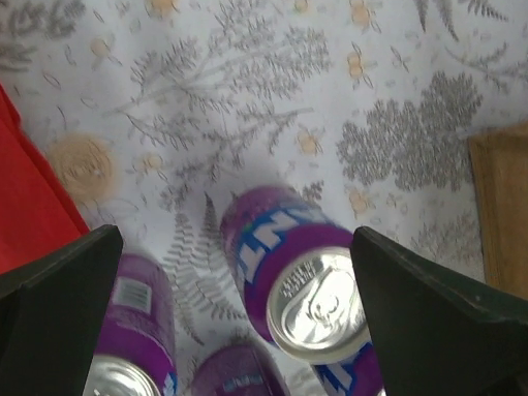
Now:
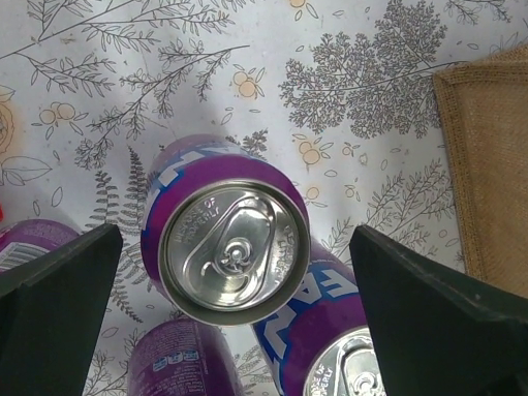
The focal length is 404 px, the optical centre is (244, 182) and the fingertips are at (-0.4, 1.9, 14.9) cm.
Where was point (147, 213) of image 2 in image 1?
[239, 262]
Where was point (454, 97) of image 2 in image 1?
[487, 159]
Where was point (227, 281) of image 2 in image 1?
[317, 328]
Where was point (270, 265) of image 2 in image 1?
[351, 316]
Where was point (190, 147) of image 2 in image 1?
[274, 205]
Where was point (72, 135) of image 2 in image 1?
[159, 182]
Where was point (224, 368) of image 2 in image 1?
[282, 390]
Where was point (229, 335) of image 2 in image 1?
[278, 359]
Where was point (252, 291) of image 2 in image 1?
[335, 336]
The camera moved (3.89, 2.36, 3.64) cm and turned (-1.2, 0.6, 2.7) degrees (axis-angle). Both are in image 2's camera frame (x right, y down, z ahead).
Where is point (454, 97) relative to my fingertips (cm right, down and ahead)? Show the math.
Match in image 1: (487, 159)
Lens distortion: small
Corrected for the turn = (487, 159) rotated by (1.2, -0.6, -2.7) degrees = (480, 139)
Shift in y = 139 - 97 = 42 px
Pixels from centre = 139 - 182 = -43 px
Depth = (focal length * move down - pixels from centre * move ahead) / shift = (404 * 2.36 - (-43) * 3.64) / 42 = (953.44 - (-156.52)) / 42 = 1109.96 / 42 = 26.4 cm
Right of the camera ~ 13.9 cm
Down from the camera ~ -5.6 cm
From the fingertips = (right, down, depth) - fingertips = (13.9, -5.6, 26.4) - (-0.4, 1.9, 14.9) = (14.3, -7.5, 11.5) cm
Would the fingertips close on that exact spot? no
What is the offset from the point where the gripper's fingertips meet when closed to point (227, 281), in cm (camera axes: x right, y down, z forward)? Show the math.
Match in image 1: (317, 328)
Lens distortion: small
Corrected for the turn = (317, 328) rotated by (1.2, -0.6, -2.7) degrees = (319, 315)
Shift in x = 319 - 227 = 92 px
Pixels from centre = 319 - 244 = 75 px
Depth = (focal length * move right - pixels from centre * move ahead) / shift = (404 * 3.89 - 75 * 3.64) / 92 = (1571.56 - 273) / 92 = 1298.56 / 92 = 14.1 cm
Right of the camera = (x - centre x) * depth / focal length = (227 - 244) * 14.1 / 404 = -0.6 cm
Down from the camera = (y - centre y) * depth / focal length = (281 - 182) * 14.1 / 404 = 3.5 cm
From the fingertips = (right, down, depth) - fingertips = (-0.6, 3.5, 14.1) - (-0.4, 1.9, 14.9) = (-0.2, 1.6, -0.8) cm
Would the fingertips close on that exact spot? yes
